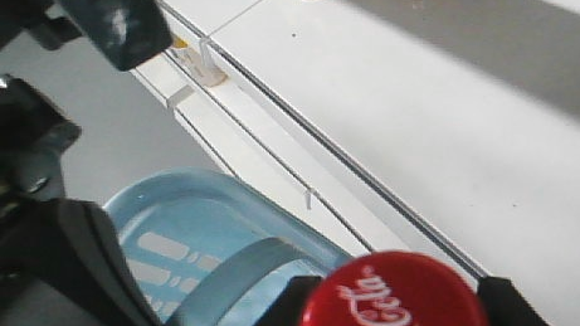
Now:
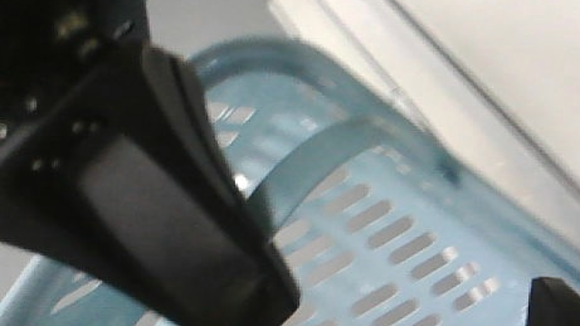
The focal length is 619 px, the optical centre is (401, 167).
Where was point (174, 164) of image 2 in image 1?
moved
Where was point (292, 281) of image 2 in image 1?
moved
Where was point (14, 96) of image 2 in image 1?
moved
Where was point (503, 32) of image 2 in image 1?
[400, 141]
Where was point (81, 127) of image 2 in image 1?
moved
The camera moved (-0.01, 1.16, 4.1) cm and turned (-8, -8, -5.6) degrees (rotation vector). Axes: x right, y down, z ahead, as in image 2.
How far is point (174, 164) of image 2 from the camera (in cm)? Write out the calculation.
In image 1: it moved, so can't triangulate
Depth by eye ≈ 13.7 cm
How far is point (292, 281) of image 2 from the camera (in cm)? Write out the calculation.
In image 1: it moved, so can't triangulate
Depth by eye ≈ 15.4 cm
